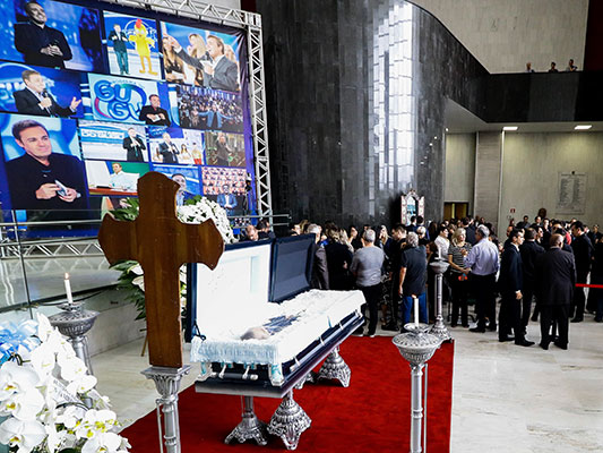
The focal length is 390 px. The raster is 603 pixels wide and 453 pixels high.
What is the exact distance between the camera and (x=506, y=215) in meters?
17.3

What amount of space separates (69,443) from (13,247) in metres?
2.61

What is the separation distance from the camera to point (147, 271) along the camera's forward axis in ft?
4.92

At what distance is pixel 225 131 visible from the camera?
32.2 ft

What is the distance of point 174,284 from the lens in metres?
1.46

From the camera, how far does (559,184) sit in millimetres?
16994

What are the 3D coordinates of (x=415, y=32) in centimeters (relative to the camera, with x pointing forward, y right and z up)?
(1038, 308, 521)

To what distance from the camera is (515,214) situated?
17.2 metres

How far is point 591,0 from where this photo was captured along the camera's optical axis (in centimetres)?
1590

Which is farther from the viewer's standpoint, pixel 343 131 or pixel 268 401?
pixel 343 131

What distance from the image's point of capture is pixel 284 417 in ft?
10.3

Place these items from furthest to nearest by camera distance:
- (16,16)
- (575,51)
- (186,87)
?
(575,51) > (186,87) > (16,16)

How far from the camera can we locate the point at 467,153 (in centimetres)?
1739

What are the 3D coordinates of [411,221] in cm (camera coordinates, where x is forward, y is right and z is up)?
(983, 280, 13)

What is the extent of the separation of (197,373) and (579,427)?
398 centimetres

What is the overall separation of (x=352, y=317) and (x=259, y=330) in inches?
52.2

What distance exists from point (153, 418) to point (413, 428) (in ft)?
8.08

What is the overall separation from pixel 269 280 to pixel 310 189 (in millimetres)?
6960

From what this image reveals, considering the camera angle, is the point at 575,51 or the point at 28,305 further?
the point at 575,51

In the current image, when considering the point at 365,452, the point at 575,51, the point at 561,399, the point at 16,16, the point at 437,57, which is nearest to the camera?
the point at 365,452

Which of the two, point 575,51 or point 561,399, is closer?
point 561,399

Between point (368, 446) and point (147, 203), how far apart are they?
2.71 meters

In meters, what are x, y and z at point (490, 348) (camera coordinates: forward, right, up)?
(5.26, 2.59, -1.67)
